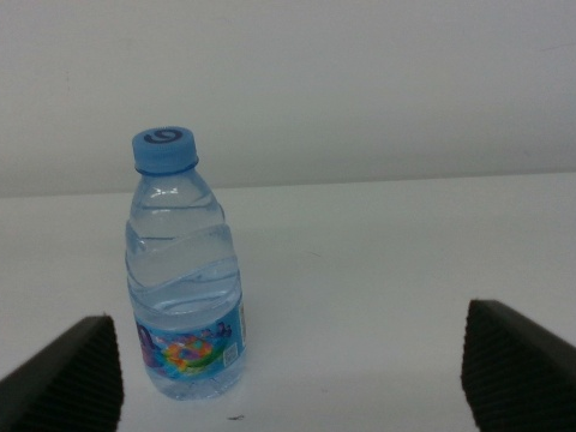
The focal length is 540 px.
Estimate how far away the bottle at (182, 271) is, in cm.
31.6
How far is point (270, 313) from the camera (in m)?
0.399
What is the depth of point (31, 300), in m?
0.426
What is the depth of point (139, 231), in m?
0.288
